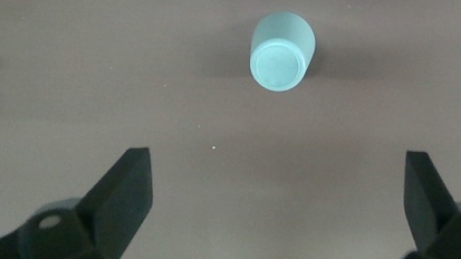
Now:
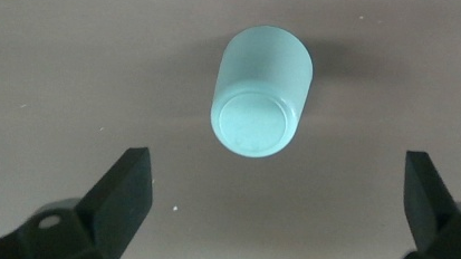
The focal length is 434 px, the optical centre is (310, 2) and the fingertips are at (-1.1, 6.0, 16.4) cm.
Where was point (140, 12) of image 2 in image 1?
[198, 1]
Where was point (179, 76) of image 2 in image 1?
[221, 47]
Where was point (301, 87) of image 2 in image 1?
[309, 47]
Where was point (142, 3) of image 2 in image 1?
out of view
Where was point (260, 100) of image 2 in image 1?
[282, 50]
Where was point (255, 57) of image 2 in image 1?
[279, 26]
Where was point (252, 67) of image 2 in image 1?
[277, 31]
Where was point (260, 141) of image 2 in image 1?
[281, 79]
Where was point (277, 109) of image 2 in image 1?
[293, 57]
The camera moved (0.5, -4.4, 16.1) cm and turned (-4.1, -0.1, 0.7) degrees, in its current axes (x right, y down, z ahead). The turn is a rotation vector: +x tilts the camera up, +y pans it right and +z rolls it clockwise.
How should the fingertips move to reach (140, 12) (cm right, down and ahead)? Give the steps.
Same point in image 1: (198, 1)
Lens distortion: small
Corrected for the turn = (198, 1) rotated by (4.1, 0.1, -0.7) degrees = (198, -29)
Parallax in x = 198 - 140 = 58 px
Pixels from centre = 198 - 310 = -112 px
Depth = (focal length * move right - pixels from centre * move ahead) / parallax = (434 * 0.5 - (-112) * 16.1) / 58 = (217 - (-1803.2)) / 58 = 2020.2 / 58 = 34.8 cm
Right of the camera: about -13.8 cm
Down from the camera: about 0.8 cm
From the fingertips = (right, down, depth) - fingertips = (-13.8, 0.8, 34.8) - (-1.1, 6.0, 16.4) = (-12.7, -5.2, 18.4) cm
Would closing now pinch that exact spot? no
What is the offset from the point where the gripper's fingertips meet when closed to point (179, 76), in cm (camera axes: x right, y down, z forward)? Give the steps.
Same point in image 1: (221, 47)
Lens distortion: small
Corrected for the turn = (221, 47) rotated by (4.1, 0.1, -0.7) degrees = (223, 17)
Parallax in y = 17 - 76 = -59 px
Pixels from centre = 17 - 2 = 15 px
Depth = (focal length * move down - pixels from centre * move ahead) / parallax = (434 * (-4.4) - 15 * 16.1) / (-59) = (-1909.6 - 241.5) / (-59) = -2151.1 / (-59) = 36.5 cm
Right of the camera = (x - centre x) * depth / focal length = (179 - 310) * 36.5 / 434 = -11.0 cm
Down from the camera = (y - centre y) * depth / focal length = (76 - 2) * 36.5 / 434 = 6.2 cm
From the fingertips = (right, down, depth) - fingertips = (-11.0, 6.2, 36.5) - (-1.1, 6.0, 16.4) = (-9.9, 0.2, 20.1) cm
Would closing now pinch that exact spot? no
